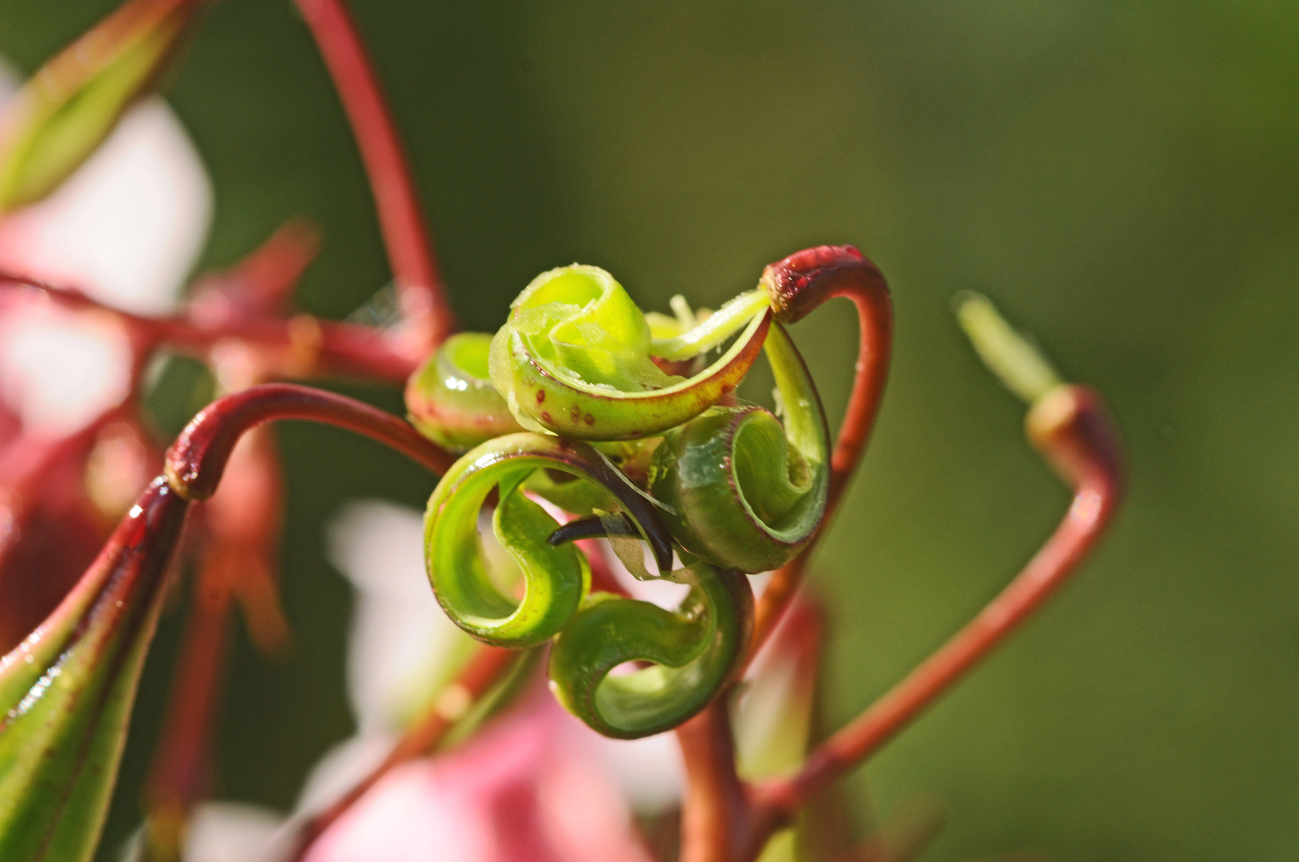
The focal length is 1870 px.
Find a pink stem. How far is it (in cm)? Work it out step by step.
Pixel: (867, 386)
Edges: (754, 654), (847, 245)
Span in the image = √((847 - 754)² + (654 - 245)²) = 419 px
Real span ≈ 1.4 cm
Distance from the camera = focal length × real span / span in the image = 1870 × 1.4 / 419 = 6.2 cm
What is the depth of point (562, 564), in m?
0.059
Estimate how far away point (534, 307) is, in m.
0.059
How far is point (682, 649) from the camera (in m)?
0.061
